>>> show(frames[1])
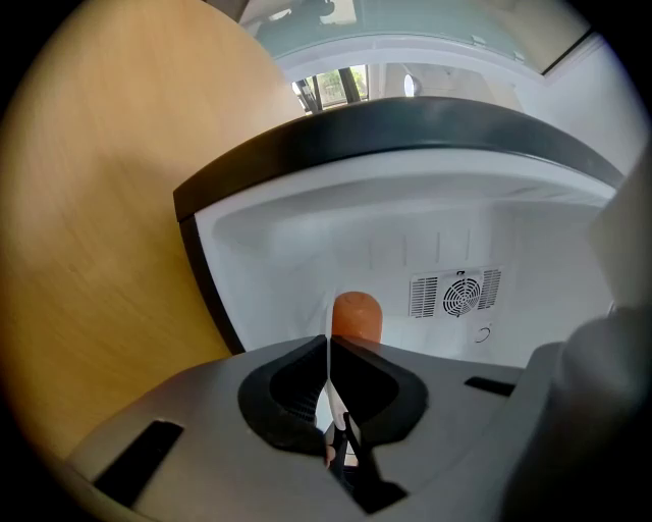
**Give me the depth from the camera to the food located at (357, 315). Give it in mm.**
118

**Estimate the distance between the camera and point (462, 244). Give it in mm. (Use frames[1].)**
216

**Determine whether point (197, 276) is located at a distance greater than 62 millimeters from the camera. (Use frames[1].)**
yes

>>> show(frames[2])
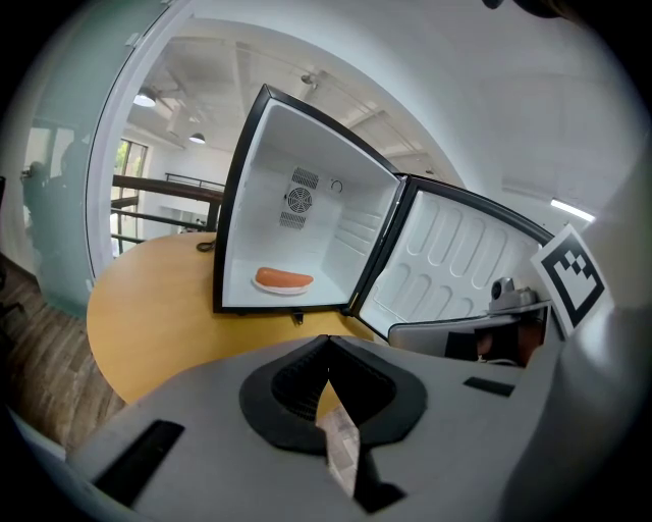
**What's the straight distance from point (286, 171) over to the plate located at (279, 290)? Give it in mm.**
358

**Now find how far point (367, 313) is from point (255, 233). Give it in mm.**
423

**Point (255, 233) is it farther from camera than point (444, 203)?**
yes

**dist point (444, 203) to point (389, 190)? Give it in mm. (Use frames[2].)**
157

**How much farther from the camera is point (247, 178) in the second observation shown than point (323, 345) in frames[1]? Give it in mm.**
142

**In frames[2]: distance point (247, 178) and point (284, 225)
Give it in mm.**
270

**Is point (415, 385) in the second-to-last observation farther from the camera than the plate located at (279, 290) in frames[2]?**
no

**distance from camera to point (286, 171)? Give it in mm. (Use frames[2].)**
431

